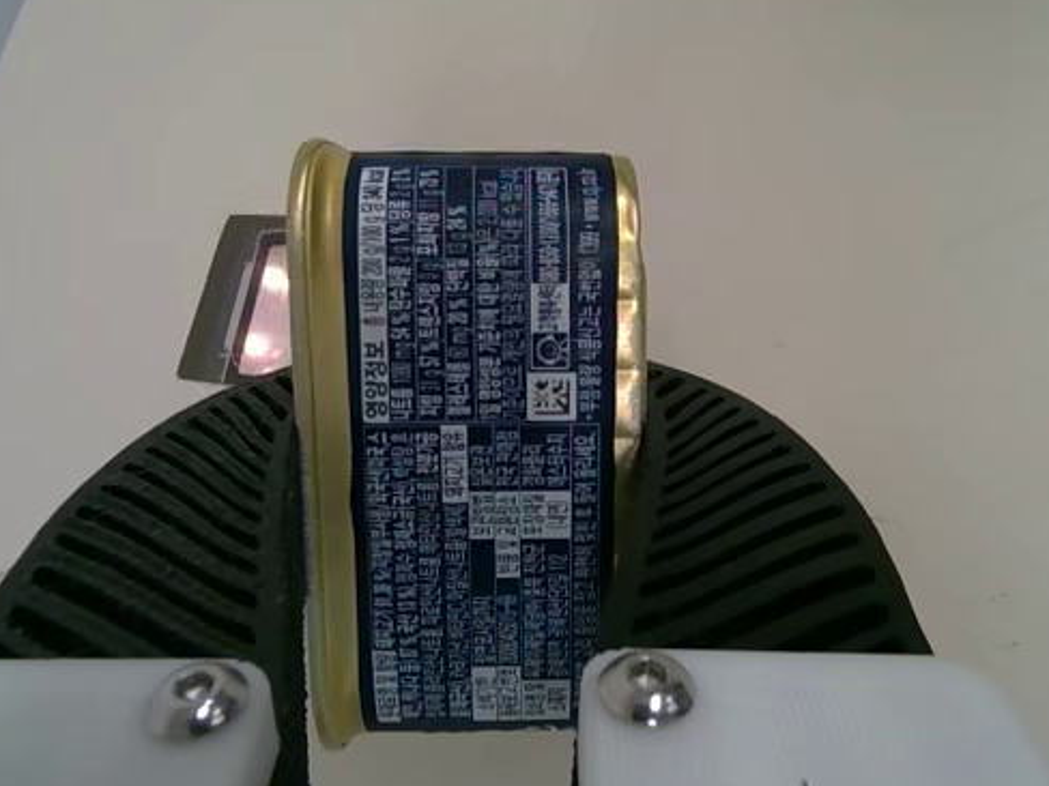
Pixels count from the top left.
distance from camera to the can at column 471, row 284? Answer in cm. around 11.1 centimetres
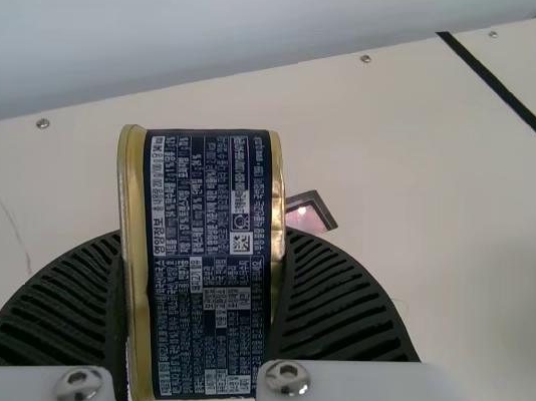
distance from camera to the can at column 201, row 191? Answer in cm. around 11.2 centimetres
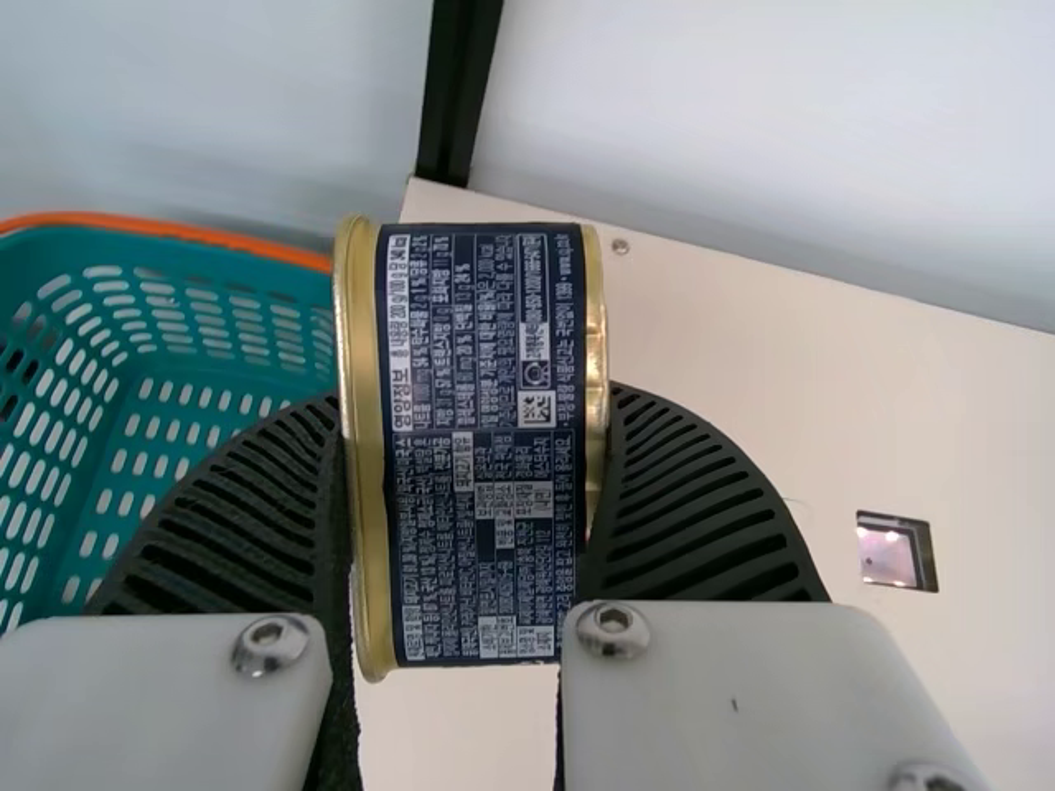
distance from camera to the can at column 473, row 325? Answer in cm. around 11.1 centimetres
